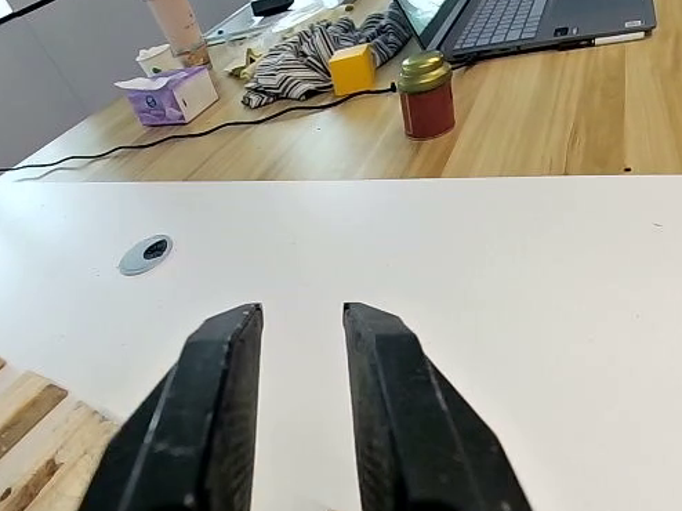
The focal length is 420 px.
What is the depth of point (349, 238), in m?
0.351
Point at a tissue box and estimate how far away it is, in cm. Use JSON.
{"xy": [169, 98], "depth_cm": 70.6}
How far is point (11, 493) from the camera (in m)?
0.245
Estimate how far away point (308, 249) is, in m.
0.359
